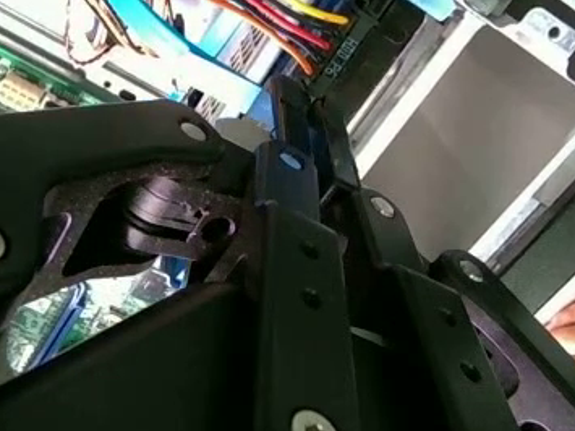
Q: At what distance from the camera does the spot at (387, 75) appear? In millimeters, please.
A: About 173 millimeters.
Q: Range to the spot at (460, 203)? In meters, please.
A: 0.237 meters.
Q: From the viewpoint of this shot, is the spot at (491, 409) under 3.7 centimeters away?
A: no
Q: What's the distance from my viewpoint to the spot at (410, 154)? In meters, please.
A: Estimated at 0.290 meters.
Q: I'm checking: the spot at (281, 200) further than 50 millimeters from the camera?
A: yes
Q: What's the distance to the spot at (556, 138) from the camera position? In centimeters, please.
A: It's about 19.9 centimeters away.
